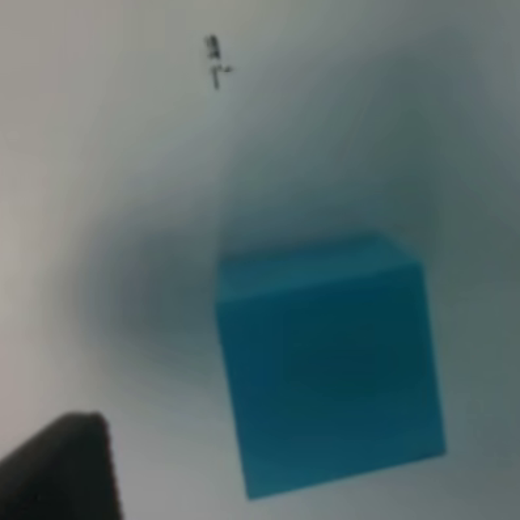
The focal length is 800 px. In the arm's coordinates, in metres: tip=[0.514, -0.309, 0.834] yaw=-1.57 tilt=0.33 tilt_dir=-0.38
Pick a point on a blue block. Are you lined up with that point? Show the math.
Blue block: at (329, 359)
Where the gripper would land: (360, 378)
Error right in the image ≈ -0.007 m
Error up in the image ≈ 0.004 m
Image right, in the arm's axes = (cos(yaw), sin(yaw)) = (cos(-1.57), sin(-1.57)) = (0.001, -1.000)
Image up, in the arm's axes = (-sin(yaw), cos(yaw)) = (1.000, 0.001)
Move = error right * image right + error up * image up = -0.007 * (0.001, -1.000) + 0.004 * (1.000, 0.001) = (0.004, 0.007) m
Target = tip + move = (0.514, -0.309) + (0.004, 0.007) = (0.518, -0.302) m
Length of the move = sqrt(0.004^2 + 0.007^2) = 0.008 m
Lined up (within 0.02 m)? 0.008 < 0.02, so yes
